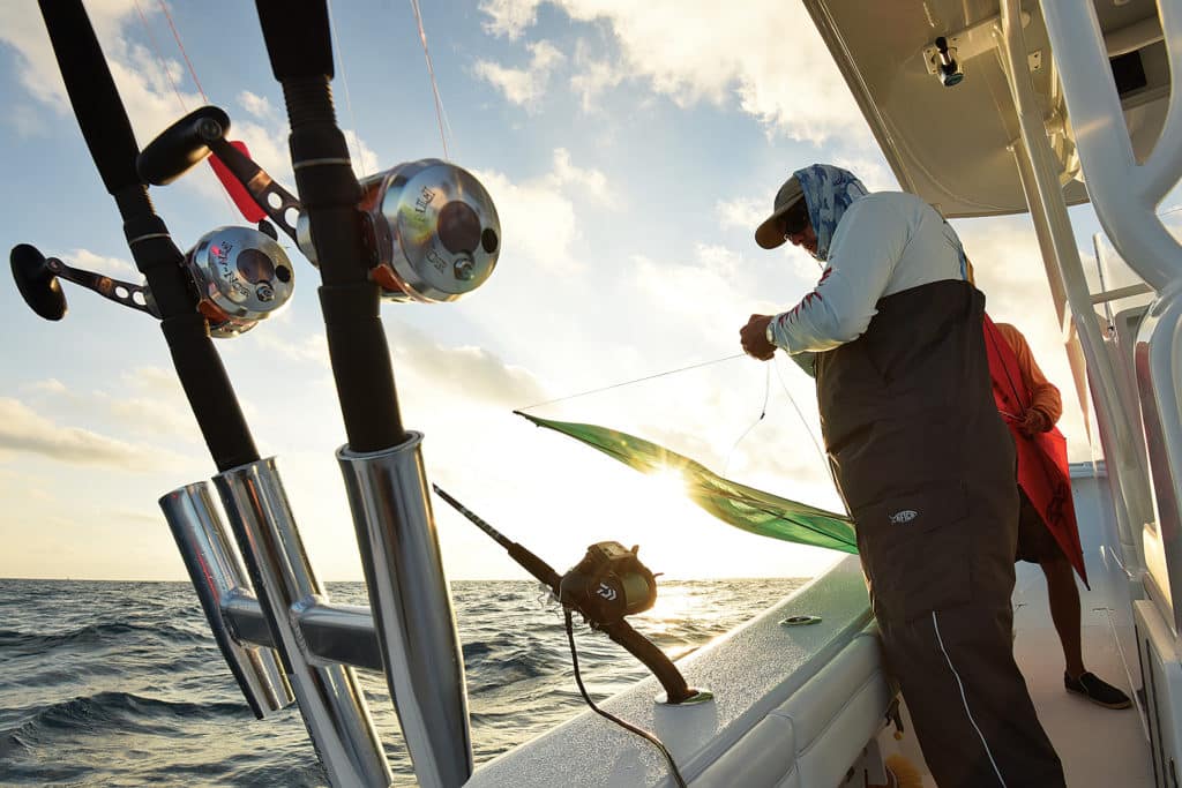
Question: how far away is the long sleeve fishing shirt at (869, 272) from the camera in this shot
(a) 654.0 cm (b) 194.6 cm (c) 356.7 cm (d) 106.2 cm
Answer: b

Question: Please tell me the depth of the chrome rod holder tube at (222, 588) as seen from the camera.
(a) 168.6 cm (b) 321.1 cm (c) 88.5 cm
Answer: c

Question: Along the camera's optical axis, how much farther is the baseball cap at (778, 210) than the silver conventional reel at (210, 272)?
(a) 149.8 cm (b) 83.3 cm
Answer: a

